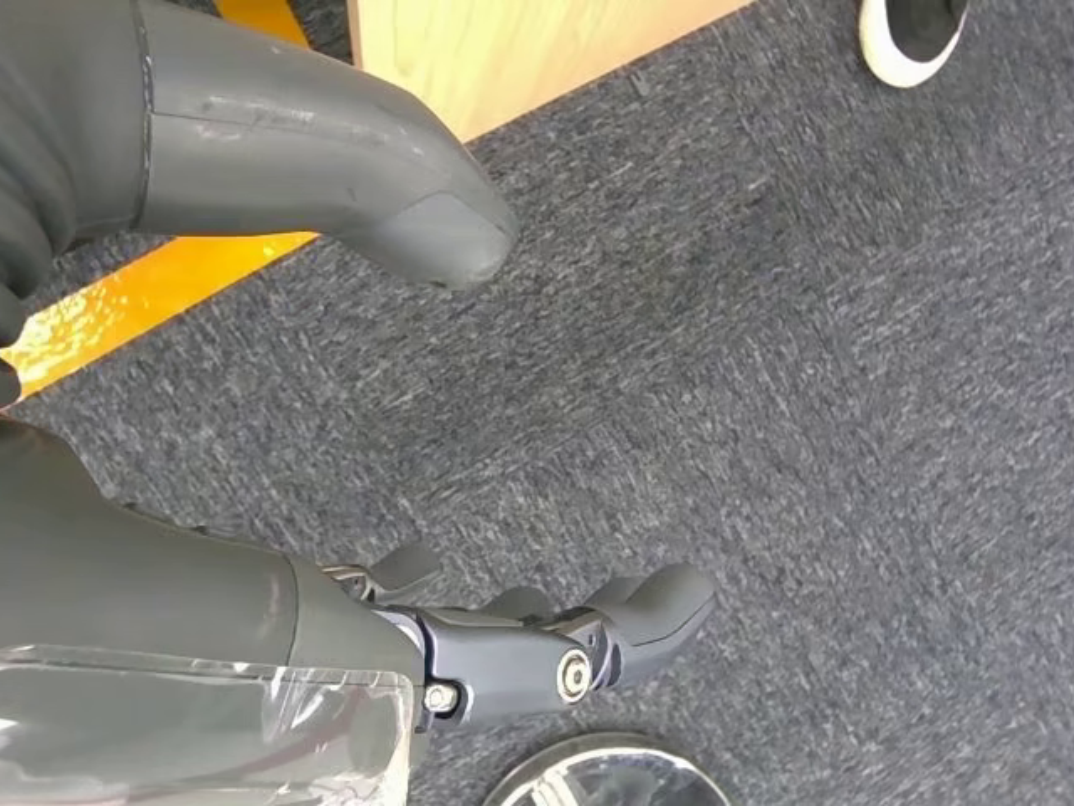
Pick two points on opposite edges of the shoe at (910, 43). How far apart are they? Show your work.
Actual size ≈ 10.7 cm
Edges: (861, 43), (955, 43)
Size in the image = 955 - 861 = 94 px
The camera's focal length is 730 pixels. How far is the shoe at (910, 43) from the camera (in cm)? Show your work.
Distance = focal length × actual size / size in the image = 730 × 10.7 / 94 = 83.1 cm
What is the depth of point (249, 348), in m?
0.714
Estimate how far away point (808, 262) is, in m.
0.804
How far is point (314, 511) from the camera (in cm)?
73.6
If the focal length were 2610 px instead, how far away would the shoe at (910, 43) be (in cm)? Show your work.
Distance = focal length × actual size / size in the image = 2610 × 10.7 / 94 = 297.1 cm
